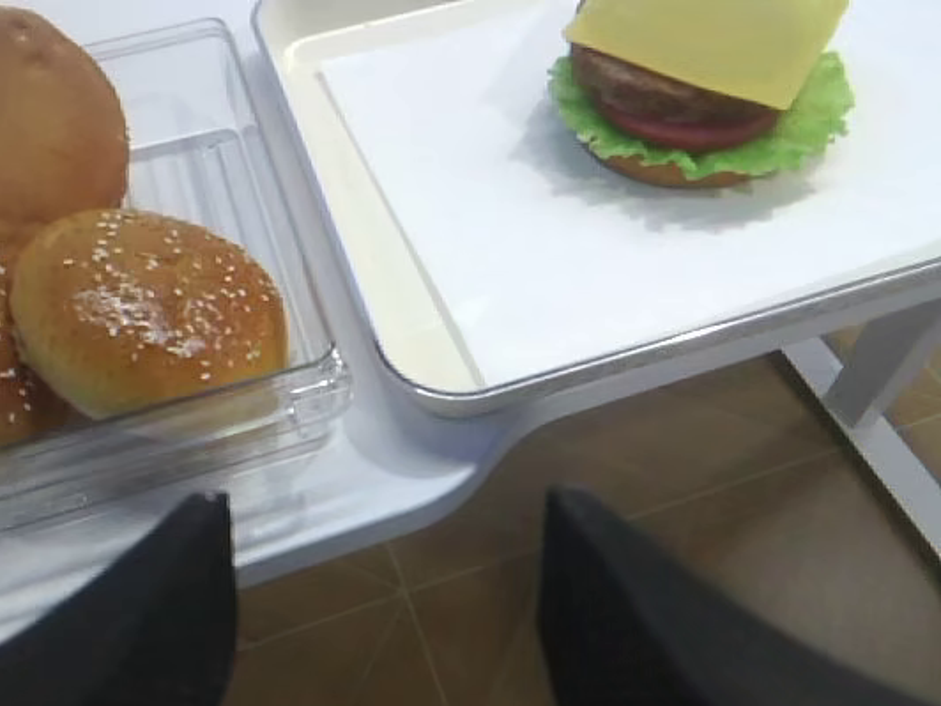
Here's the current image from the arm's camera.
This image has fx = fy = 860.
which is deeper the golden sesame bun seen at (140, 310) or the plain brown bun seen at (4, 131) The plain brown bun is the farther one.
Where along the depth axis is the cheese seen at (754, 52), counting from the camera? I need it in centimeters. The cheese seen at (754, 52) sits about 33.2 centimeters away.
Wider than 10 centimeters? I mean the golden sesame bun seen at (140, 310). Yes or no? No.
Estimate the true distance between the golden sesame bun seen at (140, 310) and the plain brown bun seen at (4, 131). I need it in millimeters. Estimated: 104 millimeters.
